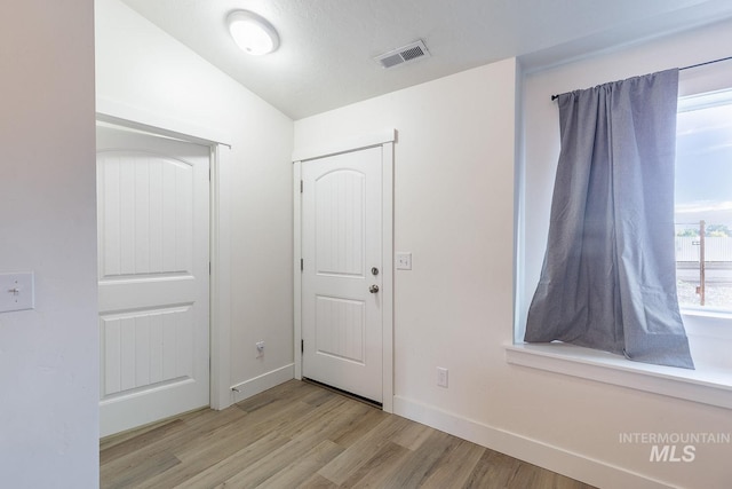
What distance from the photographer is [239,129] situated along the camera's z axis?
254 cm

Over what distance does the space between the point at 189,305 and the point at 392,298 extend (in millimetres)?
1471

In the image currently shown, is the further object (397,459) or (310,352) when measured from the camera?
(310,352)

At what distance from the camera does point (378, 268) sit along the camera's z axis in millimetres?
2467

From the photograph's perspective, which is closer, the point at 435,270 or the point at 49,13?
the point at 49,13

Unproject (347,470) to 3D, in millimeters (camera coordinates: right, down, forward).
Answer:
(-104, 1239, 1805)

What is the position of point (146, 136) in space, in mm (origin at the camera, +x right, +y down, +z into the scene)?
(-1434, -704, 2148)

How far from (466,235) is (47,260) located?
6.42 feet

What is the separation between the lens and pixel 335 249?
271cm

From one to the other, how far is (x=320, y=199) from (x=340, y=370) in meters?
1.43

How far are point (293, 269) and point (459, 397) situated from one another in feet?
5.60

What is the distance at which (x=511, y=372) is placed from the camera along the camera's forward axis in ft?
6.31

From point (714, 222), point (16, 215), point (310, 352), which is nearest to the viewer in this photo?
point (16, 215)

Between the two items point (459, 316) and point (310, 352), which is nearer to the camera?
point (459, 316)

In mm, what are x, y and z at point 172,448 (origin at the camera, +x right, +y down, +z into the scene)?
(-1163, 1221, 1968)

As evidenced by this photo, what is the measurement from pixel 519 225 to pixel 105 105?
2.55 metres

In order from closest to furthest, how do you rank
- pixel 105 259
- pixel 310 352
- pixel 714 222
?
1. pixel 714 222
2. pixel 105 259
3. pixel 310 352

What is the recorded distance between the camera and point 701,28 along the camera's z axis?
1.64 m

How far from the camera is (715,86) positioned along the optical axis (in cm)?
163

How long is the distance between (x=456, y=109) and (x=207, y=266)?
207cm

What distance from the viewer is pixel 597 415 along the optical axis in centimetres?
169

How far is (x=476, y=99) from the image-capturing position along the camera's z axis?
203 cm

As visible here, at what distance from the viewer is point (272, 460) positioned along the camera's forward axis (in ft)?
6.15
